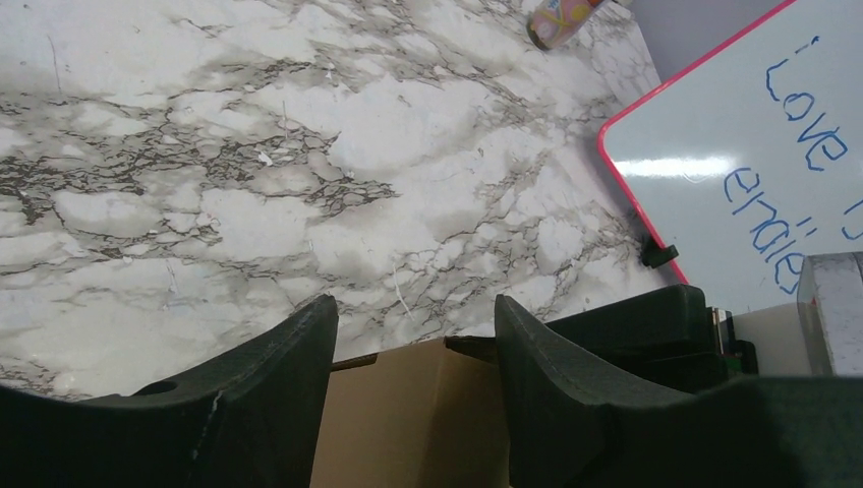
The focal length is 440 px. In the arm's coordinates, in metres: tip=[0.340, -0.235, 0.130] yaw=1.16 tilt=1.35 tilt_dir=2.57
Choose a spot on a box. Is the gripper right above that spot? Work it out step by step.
Box: pixel (414, 421)
Going straight down, the gripper lands at: (295, 357)
Offset right in the picture ≈ -0.001 m
Offset up in the picture ≈ -0.038 m
Picture right, in the arm's axes = (cos(yaw), sin(yaw)) = (cos(1.16), sin(1.16)) = (0.399, 0.917)
Picture up, in the arm's axes = (-sin(yaw), cos(yaw)) = (-0.917, 0.399)
Move = offset right × picture right + offset up × picture up = -0.001 × (0.399, 0.917) + (-0.038) × (-0.917, 0.399) = (0.034, -0.016) m
New position = tip + move = (0.340, -0.235) + (0.034, -0.016) = (0.374, -0.251) m
Length of the move = √(0.034² + (-0.016)²) = 0.038 m
Lined up (within 0.02 m)? 0.038 ≥ 0.02, so no
